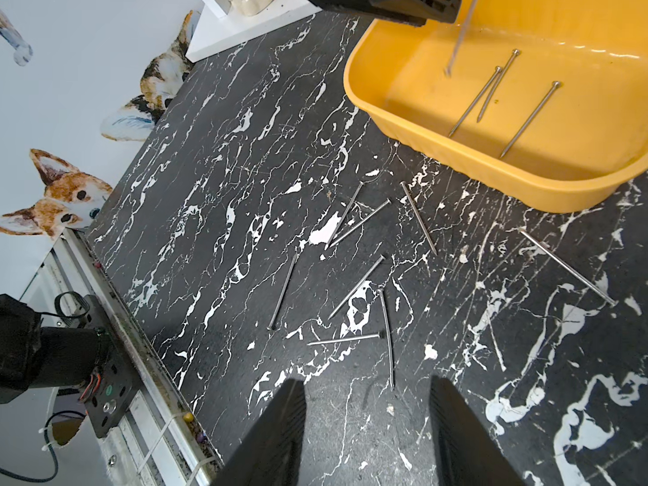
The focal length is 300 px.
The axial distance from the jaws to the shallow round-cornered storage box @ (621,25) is 8.0 inches.
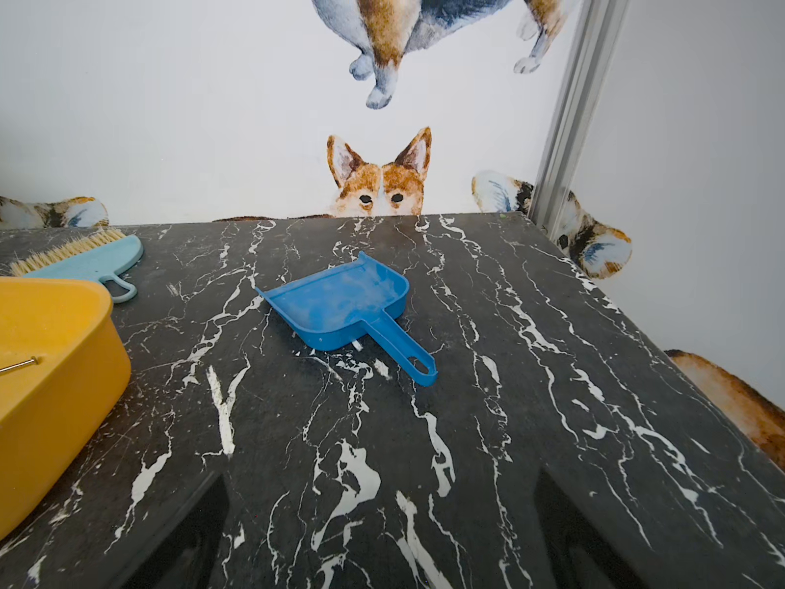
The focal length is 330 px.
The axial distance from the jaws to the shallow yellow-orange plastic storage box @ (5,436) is 1.9 inches.
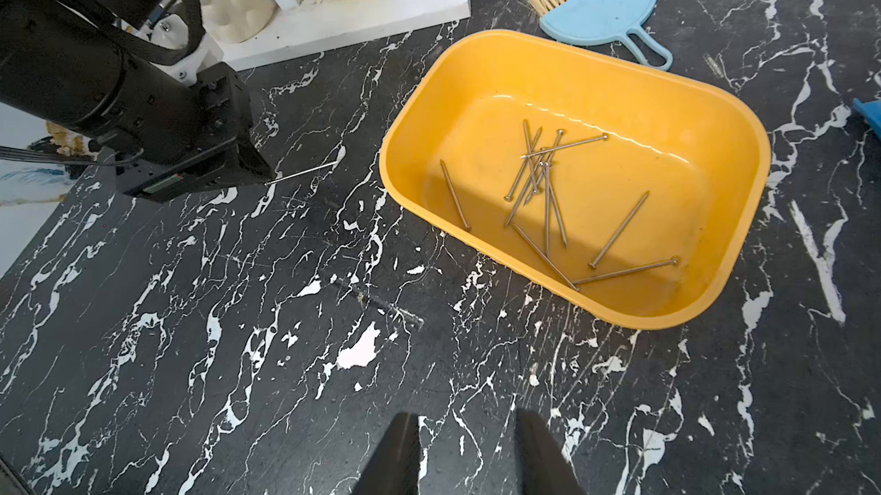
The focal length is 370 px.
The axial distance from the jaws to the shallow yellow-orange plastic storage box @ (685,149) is 8.6 inches.
